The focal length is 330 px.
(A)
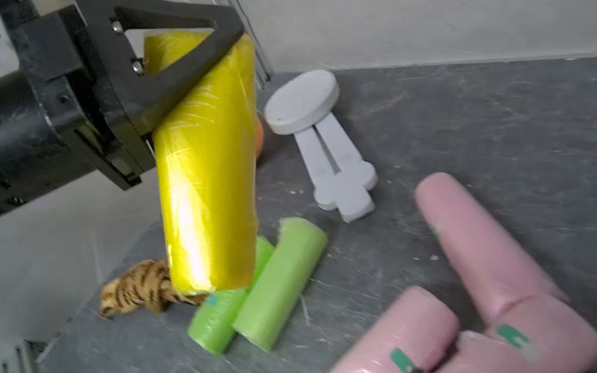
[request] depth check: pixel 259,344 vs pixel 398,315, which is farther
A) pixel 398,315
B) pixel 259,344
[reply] B
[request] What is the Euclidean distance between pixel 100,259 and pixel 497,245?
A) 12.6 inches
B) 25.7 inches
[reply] B
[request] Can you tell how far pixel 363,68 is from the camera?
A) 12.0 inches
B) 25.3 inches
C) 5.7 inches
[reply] B
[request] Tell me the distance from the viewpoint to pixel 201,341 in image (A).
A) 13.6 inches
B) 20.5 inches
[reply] A
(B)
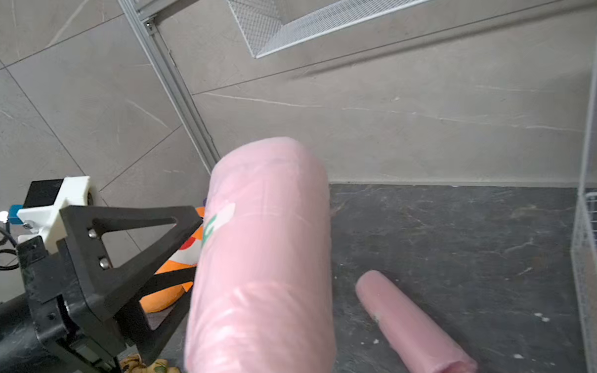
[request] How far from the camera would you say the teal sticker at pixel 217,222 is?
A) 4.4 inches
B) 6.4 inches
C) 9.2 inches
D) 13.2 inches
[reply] A
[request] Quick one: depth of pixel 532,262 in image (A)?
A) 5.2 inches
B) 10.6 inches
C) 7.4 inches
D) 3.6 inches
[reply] B
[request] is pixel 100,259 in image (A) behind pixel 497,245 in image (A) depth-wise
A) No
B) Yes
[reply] B
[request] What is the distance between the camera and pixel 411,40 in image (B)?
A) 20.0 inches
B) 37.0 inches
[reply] A
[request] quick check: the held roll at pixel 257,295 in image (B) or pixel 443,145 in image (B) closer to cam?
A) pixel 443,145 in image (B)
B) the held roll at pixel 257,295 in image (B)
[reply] B
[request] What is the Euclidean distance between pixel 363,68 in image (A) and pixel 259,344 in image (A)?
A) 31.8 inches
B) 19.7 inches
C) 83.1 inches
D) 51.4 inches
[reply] B
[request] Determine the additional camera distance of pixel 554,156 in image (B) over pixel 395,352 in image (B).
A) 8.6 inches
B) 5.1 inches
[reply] B
